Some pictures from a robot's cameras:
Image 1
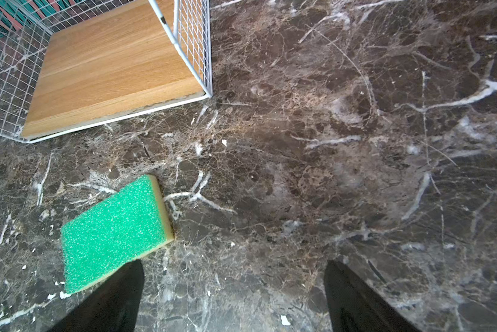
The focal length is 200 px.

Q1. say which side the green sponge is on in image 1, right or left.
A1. Left.

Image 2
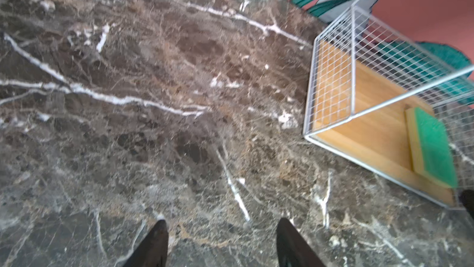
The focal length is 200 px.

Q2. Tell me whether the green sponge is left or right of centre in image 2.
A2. Right.

